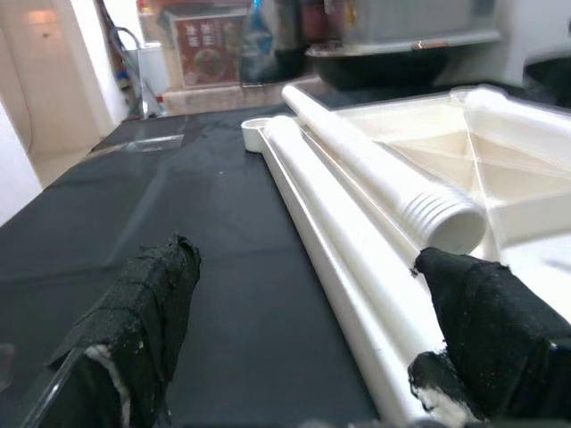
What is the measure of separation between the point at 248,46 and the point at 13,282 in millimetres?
943

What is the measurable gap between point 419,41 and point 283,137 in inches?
19.32

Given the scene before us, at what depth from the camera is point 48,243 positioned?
1.101 feet

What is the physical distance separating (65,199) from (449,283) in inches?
17.84

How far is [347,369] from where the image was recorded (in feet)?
0.640

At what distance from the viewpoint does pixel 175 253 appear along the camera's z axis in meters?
0.090

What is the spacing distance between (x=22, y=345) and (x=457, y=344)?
25.5 cm

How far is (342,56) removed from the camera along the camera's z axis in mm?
799

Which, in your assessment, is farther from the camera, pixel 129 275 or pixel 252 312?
pixel 252 312

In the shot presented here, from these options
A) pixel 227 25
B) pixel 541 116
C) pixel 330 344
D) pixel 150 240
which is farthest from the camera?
pixel 227 25

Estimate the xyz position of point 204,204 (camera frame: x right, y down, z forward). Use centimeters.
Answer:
(-9.0, -1.0, 38.7)

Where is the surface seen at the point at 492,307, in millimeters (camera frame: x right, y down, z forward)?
(41, 19, 73)

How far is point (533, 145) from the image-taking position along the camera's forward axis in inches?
16.80

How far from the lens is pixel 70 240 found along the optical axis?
1.114 ft

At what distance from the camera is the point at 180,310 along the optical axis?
0.290 feet

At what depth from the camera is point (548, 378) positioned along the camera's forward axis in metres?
0.060

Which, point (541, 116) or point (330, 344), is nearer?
point (330, 344)

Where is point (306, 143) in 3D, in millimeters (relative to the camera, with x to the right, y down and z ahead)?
(20, -87, 447)

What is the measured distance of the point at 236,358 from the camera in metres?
0.207

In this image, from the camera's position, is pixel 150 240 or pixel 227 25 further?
pixel 227 25

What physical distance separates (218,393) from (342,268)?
103 mm

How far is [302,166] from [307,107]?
16.7 centimetres

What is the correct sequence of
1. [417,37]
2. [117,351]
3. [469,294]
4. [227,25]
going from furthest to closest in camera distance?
[227,25] → [417,37] → [469,294] → [117,351]
